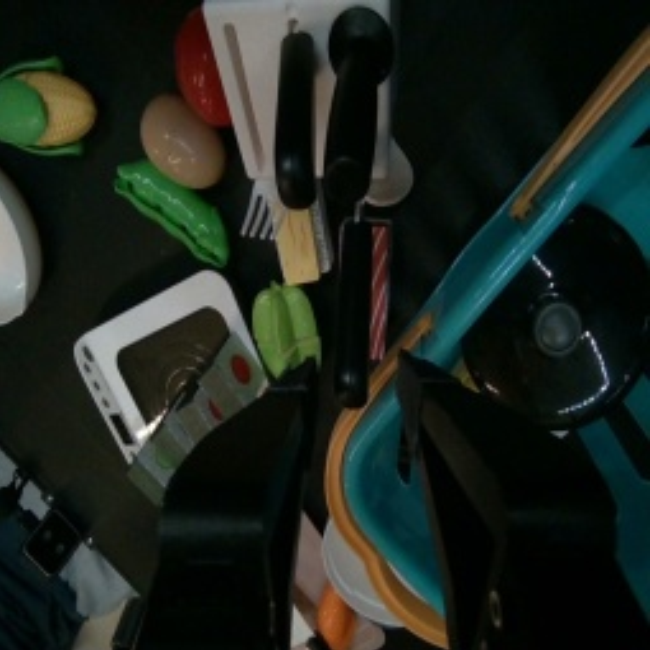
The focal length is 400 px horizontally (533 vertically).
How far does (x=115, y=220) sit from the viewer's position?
325 millimetres

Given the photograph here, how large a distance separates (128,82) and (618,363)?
14.18 inches

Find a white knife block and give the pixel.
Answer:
[258,82]

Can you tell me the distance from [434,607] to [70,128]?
0.338 m

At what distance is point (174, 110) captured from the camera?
259 millimetres

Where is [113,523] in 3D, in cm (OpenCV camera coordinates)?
(-24.1, 17.0, 45.4)

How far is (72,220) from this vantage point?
0.332m

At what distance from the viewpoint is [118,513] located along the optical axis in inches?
17.56

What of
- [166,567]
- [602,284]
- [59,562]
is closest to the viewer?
[166,567]

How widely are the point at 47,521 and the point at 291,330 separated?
1.161 ft

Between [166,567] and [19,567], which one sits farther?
[19,567]

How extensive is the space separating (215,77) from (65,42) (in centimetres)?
13.8

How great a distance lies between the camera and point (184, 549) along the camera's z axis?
71mm

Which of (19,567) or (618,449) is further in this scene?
(19,567)

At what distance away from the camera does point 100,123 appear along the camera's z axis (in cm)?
30.0

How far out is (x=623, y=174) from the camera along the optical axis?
243mm

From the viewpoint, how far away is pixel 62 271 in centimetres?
35.1

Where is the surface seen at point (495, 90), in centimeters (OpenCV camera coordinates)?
(10.8, -11.1, 25.0)
